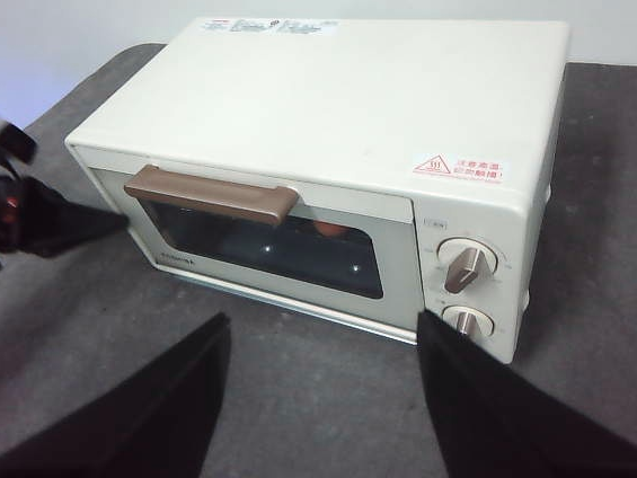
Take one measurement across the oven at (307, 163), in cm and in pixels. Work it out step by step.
Actual size: about 27.0 cm
Opposite edges: (280, 306), (336, 21)
Size in pixels = sqrt((336 - 280)^2 + (306 - 21)^2) = 290 px
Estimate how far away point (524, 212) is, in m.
0.275
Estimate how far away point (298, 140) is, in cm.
35.2
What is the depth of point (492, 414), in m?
0.079
